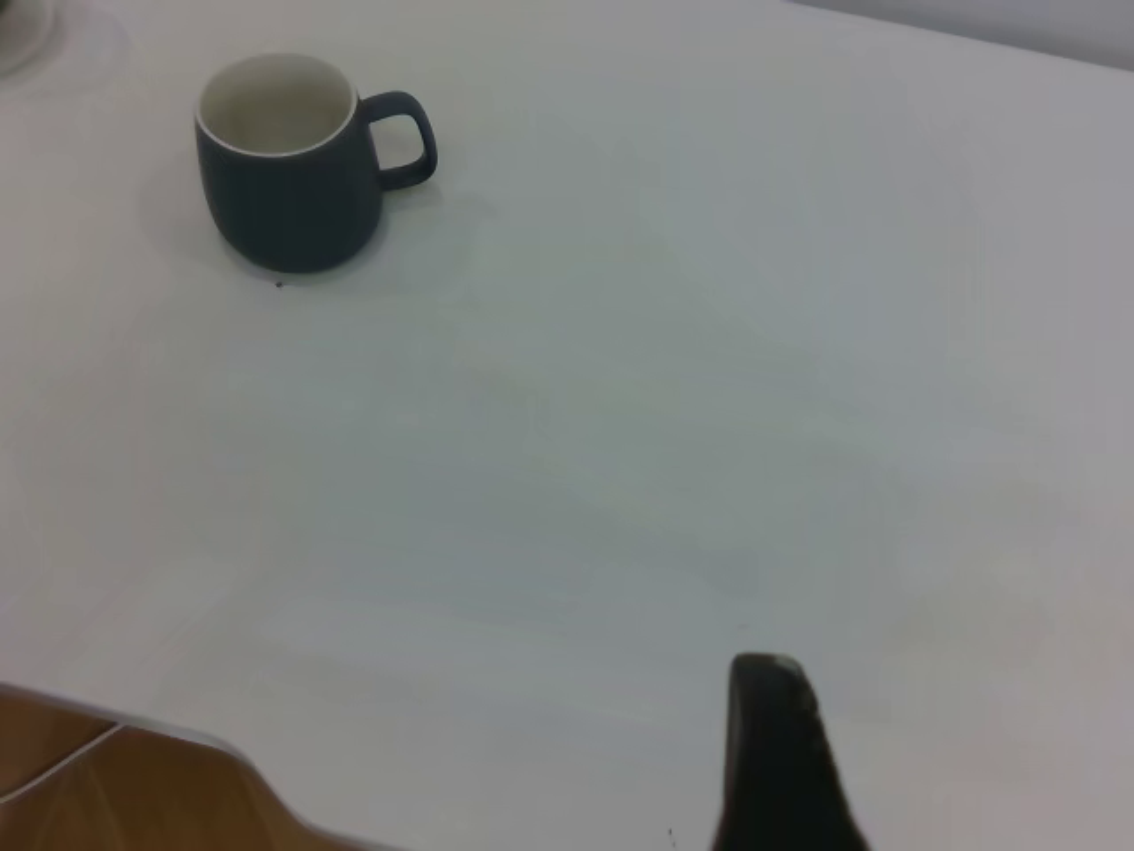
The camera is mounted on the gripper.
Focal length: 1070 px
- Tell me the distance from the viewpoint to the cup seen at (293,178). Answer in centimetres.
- 53.3 centimetres
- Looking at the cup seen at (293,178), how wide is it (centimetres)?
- 13.0 centimetres
